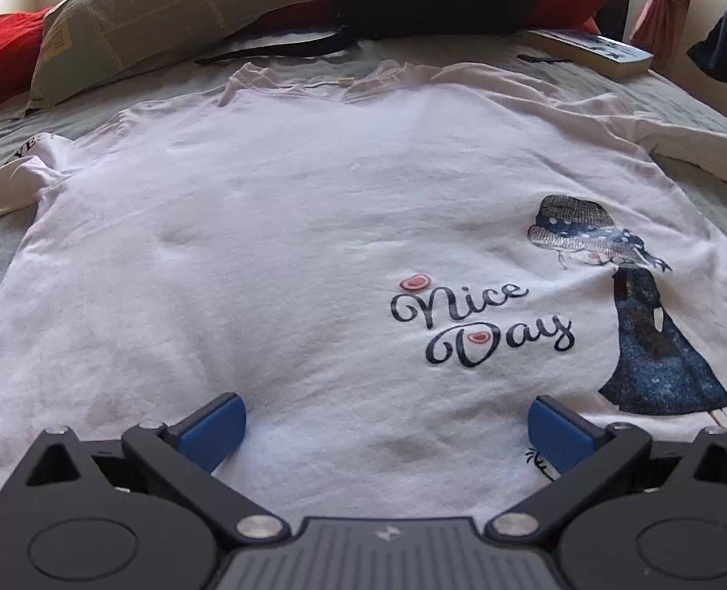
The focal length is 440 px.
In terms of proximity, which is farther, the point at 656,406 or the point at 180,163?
the point at 180,163

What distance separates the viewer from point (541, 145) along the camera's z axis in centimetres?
29.4

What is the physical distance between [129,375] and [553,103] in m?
0.401

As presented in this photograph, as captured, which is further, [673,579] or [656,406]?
[656,406]

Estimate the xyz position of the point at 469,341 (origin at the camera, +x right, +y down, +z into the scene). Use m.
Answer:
(0.041, 0.018, 0.167)

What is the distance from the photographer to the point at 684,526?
4.8 cm

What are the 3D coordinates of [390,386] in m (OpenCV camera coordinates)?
(0.010, 0.033, 0.152)

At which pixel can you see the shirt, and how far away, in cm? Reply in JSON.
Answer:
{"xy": [288, 276], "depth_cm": 19.3}

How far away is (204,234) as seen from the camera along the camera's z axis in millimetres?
215

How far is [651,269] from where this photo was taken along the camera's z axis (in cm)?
19.6

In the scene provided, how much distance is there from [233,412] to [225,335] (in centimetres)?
4.5

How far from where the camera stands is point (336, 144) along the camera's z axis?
28.1 centimetres

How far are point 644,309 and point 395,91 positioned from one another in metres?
0.289

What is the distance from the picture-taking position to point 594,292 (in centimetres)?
18.7

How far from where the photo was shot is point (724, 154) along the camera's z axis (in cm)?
29.1

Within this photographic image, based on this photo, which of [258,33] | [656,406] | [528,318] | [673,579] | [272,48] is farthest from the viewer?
[258,33]

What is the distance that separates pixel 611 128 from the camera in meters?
0.305

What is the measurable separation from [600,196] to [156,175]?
0.295m
